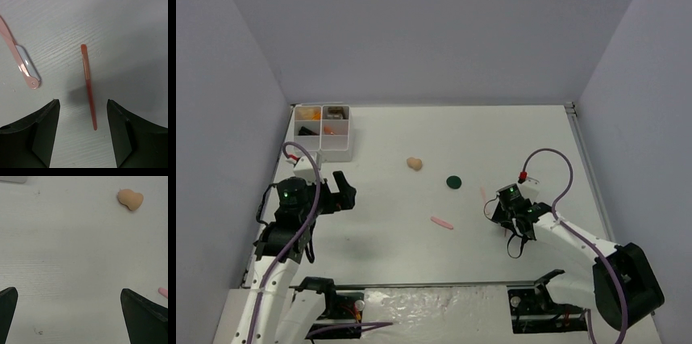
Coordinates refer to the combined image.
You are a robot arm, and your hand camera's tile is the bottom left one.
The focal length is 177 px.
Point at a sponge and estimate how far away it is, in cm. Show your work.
Pixel: (130, 199)
Opposite edges: (118, 193), (141, 204)
Size in the image = √((141 - 118)² + (204 - 193)²) = 25 px
Real size ≈ 5.6 cm
Depth = focal length · real size / size in the image = 177 · 5.6 / 25 = 39.6 cm
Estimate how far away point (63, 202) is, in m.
0.369
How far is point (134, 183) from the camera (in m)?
0.425
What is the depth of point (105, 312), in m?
0.348
